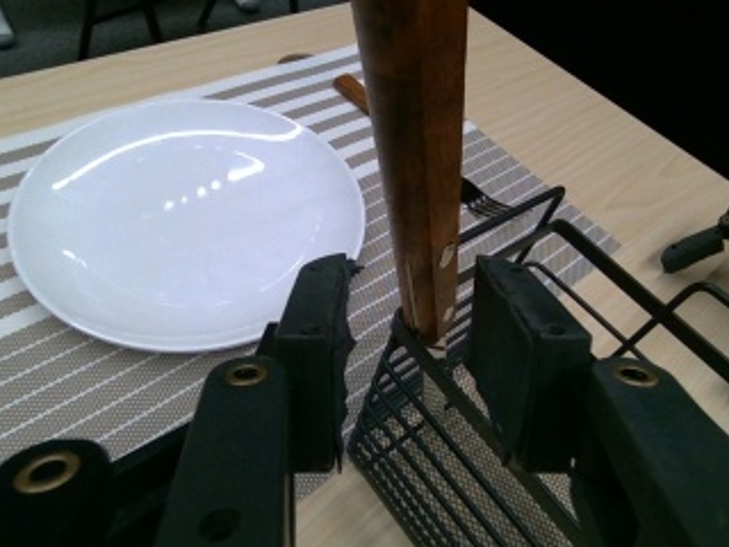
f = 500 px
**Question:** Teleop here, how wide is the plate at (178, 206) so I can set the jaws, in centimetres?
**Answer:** around 19.6 cm

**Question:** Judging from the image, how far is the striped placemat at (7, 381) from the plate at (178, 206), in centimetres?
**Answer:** around 13.2 cm

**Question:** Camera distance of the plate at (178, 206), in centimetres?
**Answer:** around 31.1 cm

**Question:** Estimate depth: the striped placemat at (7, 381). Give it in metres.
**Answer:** around 0.235 m

